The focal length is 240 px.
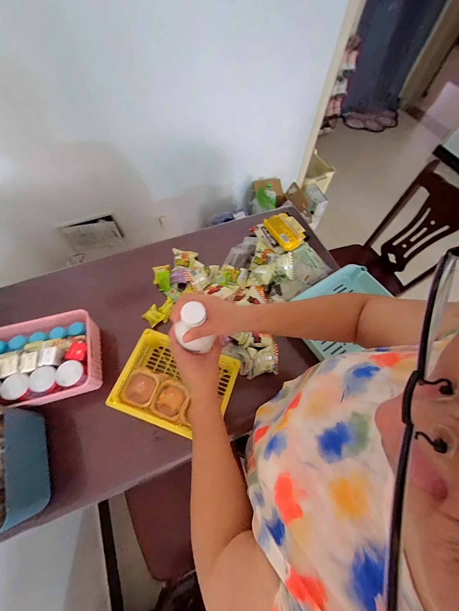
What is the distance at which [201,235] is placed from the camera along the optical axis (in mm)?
985

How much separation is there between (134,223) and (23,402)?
115.1 cm

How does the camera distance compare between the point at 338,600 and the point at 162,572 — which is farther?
the point at 162,572

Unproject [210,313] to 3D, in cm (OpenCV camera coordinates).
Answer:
(-3.2, 1.3, 40.9)

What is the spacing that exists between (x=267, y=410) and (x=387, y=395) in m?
0.274

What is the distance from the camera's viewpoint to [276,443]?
1.035 ft

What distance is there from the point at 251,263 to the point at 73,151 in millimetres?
1036

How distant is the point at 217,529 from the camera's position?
0.337m

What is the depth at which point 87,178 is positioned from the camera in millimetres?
1248

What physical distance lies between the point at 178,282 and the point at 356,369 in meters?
0.683

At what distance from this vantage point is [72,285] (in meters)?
0.975

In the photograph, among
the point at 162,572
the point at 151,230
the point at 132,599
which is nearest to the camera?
the point at 162,572

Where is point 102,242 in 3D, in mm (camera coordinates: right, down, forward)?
(-763, -383, 1459)

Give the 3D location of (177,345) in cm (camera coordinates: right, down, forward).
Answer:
(-9.7, 7.5, 45.2)

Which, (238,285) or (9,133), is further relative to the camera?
(9,133)

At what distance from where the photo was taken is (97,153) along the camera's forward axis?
118.9cm

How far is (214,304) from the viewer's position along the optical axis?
1.370 ft

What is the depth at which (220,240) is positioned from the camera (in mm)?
1004

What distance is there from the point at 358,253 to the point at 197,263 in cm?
94.0

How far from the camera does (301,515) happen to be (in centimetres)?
22.8

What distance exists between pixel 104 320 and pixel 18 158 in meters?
0.816

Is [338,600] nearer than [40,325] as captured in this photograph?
Yes

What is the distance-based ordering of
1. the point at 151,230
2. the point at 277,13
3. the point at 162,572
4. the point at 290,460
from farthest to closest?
the point at 151,230 > the point at 162,572 > the point at 277,13 > the point at 290,460
